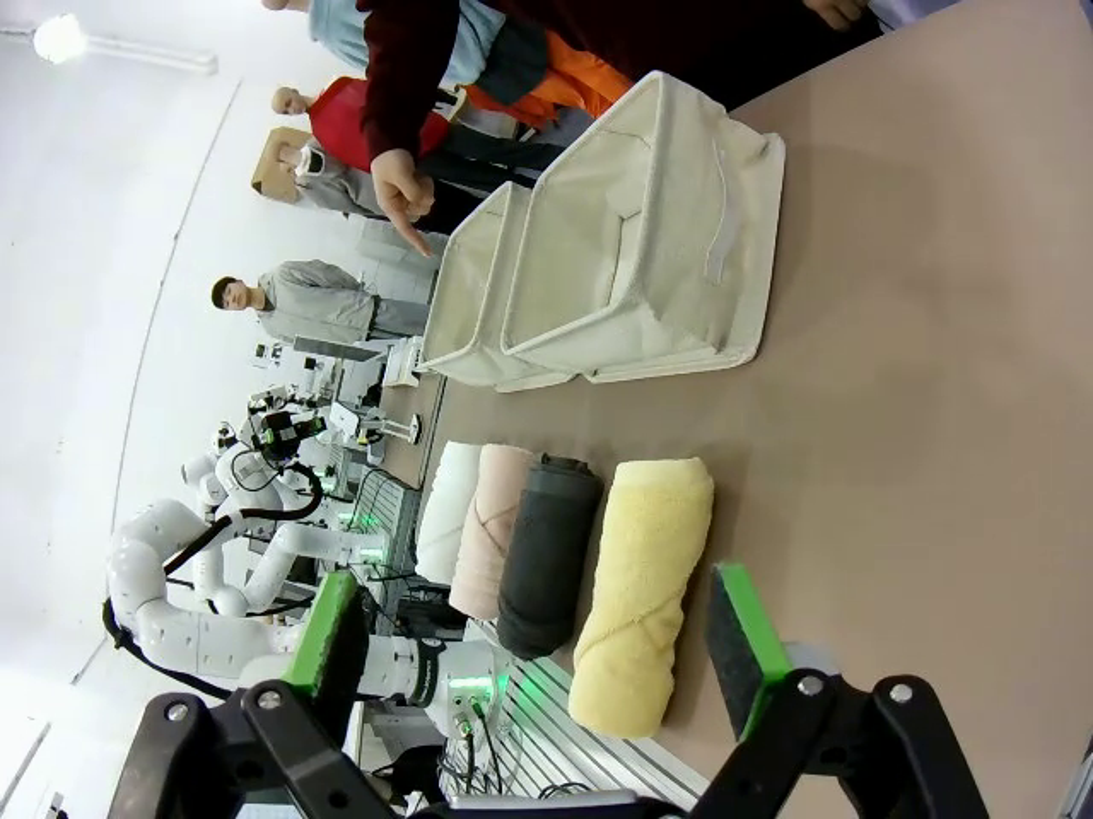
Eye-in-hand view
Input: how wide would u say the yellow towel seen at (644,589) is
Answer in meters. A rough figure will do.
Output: 0.07 m
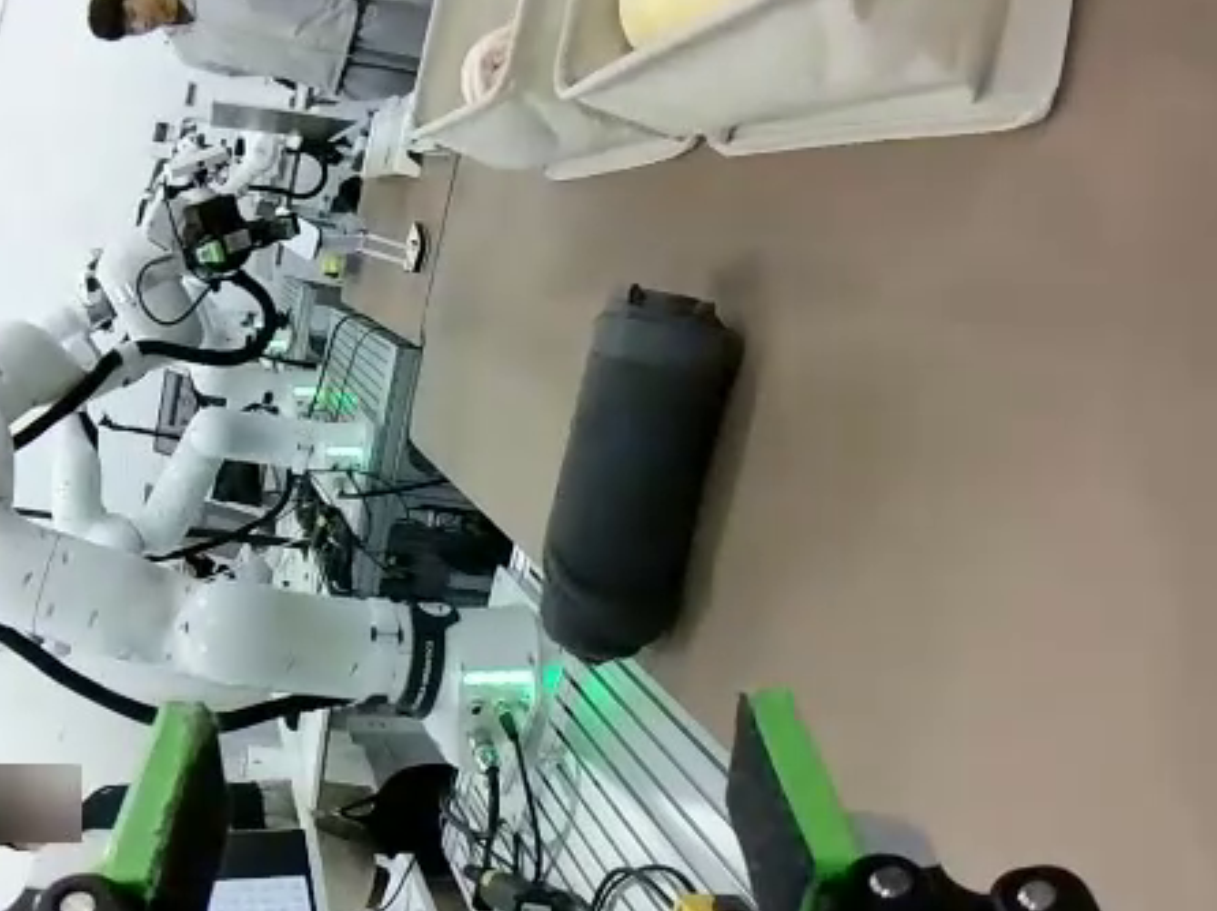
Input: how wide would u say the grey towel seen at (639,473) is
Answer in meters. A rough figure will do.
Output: 0.08 m
